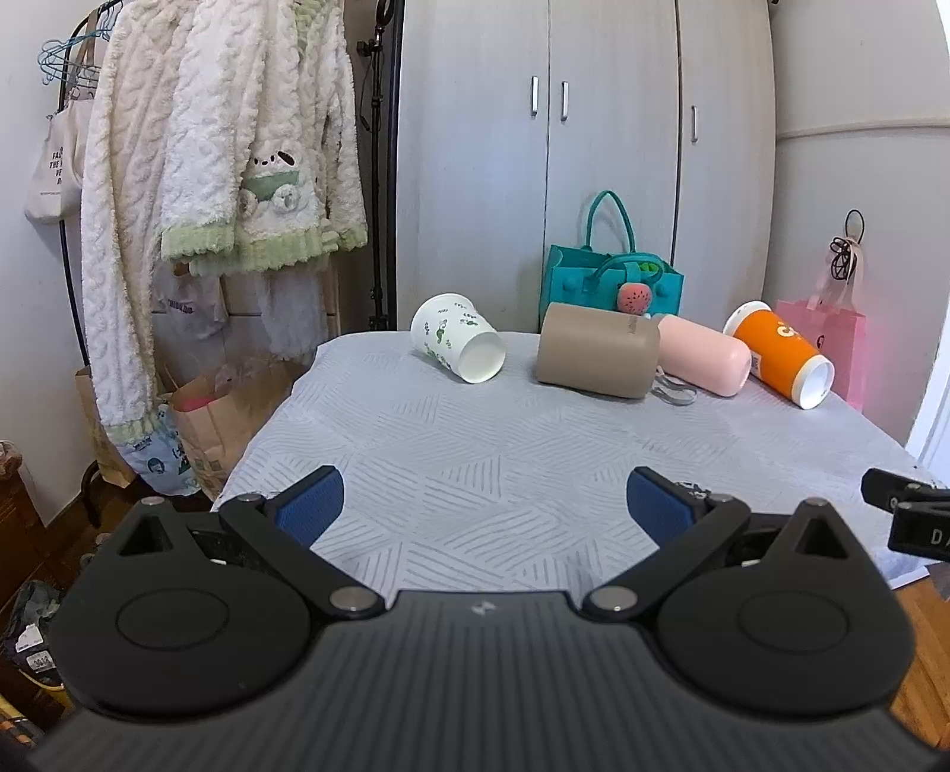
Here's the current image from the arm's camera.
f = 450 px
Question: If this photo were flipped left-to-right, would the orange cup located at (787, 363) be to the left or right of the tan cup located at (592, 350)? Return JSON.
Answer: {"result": "left"}

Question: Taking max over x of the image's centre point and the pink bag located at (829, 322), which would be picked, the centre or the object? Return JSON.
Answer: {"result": "the object"}

